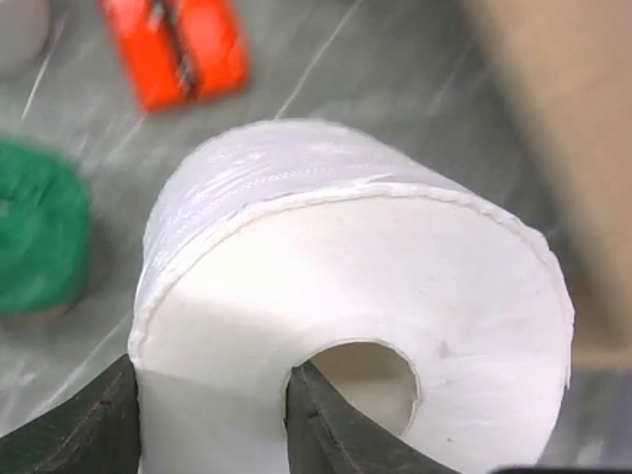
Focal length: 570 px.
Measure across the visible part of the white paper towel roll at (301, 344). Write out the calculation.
Real size ≈ 10.9 cm
Opposite edges: (135, 320), (565, 383)
Apparent size = √((565 − 135)² + (383 − 320)²) = 435 px
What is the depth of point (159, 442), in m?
0.143
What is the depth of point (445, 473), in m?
0.074
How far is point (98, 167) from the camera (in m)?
0.480
